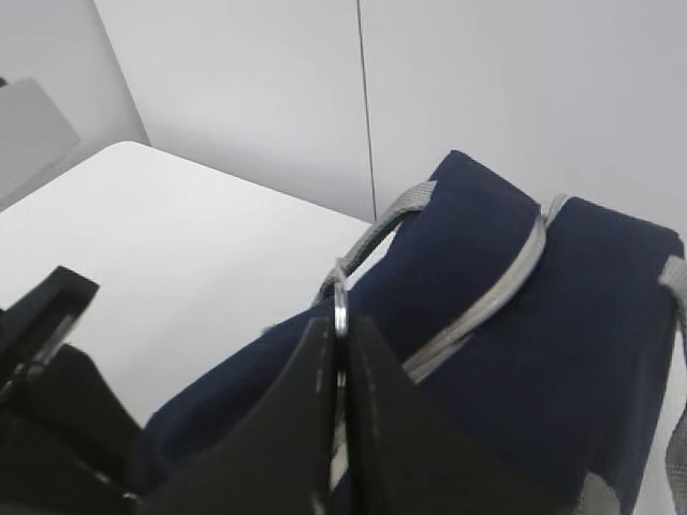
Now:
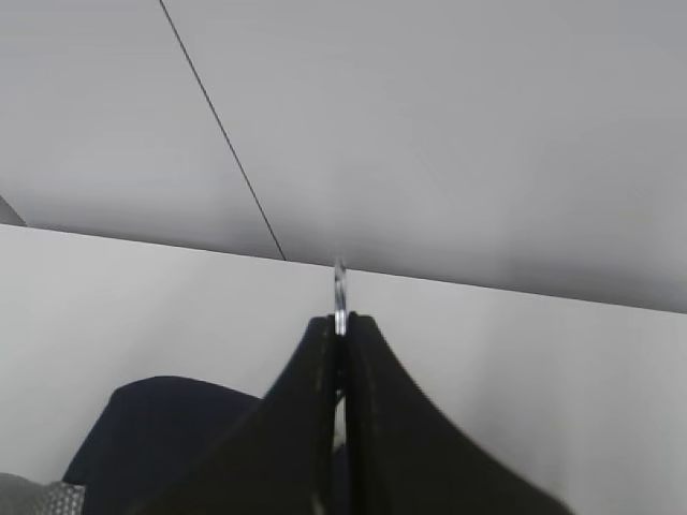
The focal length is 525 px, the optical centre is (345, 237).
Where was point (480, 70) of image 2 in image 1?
[620, 96]
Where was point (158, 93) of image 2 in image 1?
[320, 64]
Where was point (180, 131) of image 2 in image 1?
[327, 100]
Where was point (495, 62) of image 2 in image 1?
[636, 92]
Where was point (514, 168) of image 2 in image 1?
[625, 192]
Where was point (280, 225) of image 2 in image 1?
[385, 204]
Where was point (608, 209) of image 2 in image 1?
out of view
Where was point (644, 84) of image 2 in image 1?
out of view
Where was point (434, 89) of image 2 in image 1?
[572, 105]
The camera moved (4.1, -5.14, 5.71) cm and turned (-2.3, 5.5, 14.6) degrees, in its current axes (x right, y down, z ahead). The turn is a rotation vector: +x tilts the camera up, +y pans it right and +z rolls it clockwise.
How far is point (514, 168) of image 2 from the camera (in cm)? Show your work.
Match in image 1: (625, 192)
Lens distortion: small
With the camera's turn undone = (625, 192) rotated by (2.3, -5.5, -14.6) degrees = (543, 113)
Shift in y = 113 - 168 = -55 px
Pixels from centre = 113 - 237 = -124 px
Depth = (focal length · move down - pixels from centre · move ahead) / shift = (525 · (-5.14) - (-124) · 5.71) / (-55) = (-2698.5 - (-708.04)) / (-55) = -1990.46 / (-55) = 36.2 cm
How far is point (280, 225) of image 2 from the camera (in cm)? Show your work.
Match in image 1: (385, 204)
Lens distortion: small
With the camera's turn undone = (385, 204) rotated by (2.3, -5.5, -14.6) degrees = (323, 180)
Shift in y = 180 - 225 = -45 px
Pixels from centre = 180 - 237 = -57 px
Depth = (focal length · move down - pixels from centre · move ahead) / shift = (525 · (-5.14) - (-57) · 5.71) / (-45) = (-2698.5 - (-325.47)) / (-45) = -2373.03 / (-45) = 52.7 cm
